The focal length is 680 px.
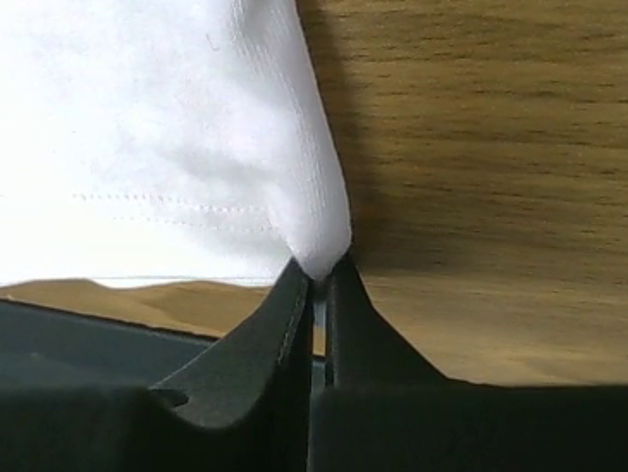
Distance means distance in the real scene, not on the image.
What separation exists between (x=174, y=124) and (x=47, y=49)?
0.024 metres

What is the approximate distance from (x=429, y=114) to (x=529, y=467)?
0.264 feet

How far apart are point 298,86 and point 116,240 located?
2.58 inches

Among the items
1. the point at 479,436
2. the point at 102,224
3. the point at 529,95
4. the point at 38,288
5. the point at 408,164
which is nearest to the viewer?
the point at 479,436

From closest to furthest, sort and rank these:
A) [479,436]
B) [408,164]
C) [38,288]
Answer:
[479,436] → [408,164] → [38,288]

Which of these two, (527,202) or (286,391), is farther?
(527,202)

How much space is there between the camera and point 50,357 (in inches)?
10.77

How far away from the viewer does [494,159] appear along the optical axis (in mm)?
110

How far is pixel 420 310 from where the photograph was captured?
15.8cm

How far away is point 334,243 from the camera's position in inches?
5.18

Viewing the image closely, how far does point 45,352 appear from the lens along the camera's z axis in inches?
10.62

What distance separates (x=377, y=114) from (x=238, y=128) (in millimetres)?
23

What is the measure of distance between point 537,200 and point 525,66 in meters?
0.030

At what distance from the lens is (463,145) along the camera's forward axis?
0.110 metres

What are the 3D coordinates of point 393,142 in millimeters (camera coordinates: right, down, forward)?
(14, -16, 114)

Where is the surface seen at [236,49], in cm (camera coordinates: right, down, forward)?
(-1.1, -2.7, 9.8)

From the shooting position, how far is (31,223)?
150 millimetres

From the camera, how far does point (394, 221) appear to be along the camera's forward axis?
0.434 ft

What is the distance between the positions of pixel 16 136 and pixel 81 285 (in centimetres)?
8.0

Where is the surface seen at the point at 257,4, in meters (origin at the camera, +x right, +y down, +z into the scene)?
(-0.008, -0.032, 0.091)

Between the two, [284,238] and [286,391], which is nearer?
[286,391]

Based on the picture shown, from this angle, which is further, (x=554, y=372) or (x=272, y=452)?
(x=554, y=372)

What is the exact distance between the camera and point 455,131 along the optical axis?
10.8cm
